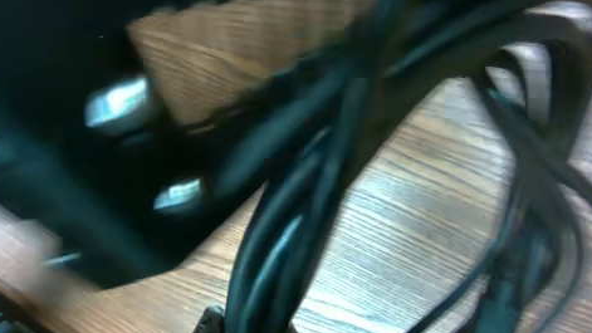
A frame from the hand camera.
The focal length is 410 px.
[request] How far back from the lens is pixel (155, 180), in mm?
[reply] 61 mm
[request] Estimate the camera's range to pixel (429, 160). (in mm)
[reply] 314 mm
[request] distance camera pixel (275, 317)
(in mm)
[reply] 80 mm
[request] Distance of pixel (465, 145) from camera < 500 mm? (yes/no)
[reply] yes
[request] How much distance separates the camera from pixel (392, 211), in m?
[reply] 0.324 m
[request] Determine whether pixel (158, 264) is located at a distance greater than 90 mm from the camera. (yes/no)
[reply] no
